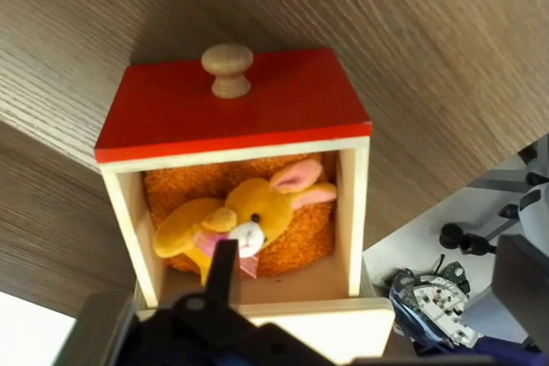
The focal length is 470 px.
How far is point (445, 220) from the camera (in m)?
1.389
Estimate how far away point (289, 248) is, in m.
0.267
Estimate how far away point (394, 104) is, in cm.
29.6
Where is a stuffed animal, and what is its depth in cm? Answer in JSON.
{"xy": [248, 217], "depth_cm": 22.2}
